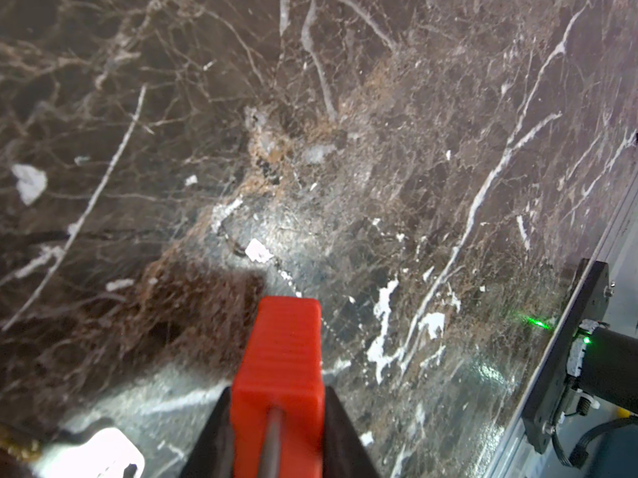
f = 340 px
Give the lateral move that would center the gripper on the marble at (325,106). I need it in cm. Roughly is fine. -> The TCP must translate sideways to align with the marble at (325,106), by 2 cm to the right.
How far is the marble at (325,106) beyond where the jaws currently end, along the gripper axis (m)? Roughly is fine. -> Looking down the gripper's axis, the fingertips are behind the marble at (325,106) by 0.07 m.
